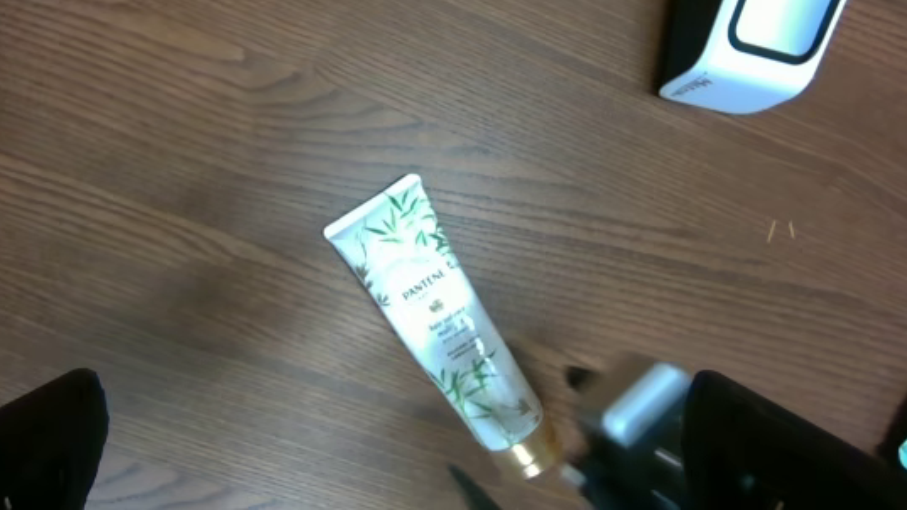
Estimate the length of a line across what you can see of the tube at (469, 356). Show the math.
Real span ≈ 22.3 cm
Edge pixels: (369, 201), (542, 469)
Span in pixels = √((542 - 369)² + (469 - 201)²) = 319 px
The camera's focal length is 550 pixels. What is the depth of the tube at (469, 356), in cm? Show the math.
Depth = focal length · real span / span in pixels = 550 · 22.3 / 319 = 38.4 cm
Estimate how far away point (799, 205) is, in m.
0.450
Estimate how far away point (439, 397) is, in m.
0.396
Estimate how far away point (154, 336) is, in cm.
36.4
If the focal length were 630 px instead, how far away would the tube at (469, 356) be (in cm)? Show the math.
Depth = focal length · real span / span in pixels = 630 · 22.3 / 319 = 44.0 cm
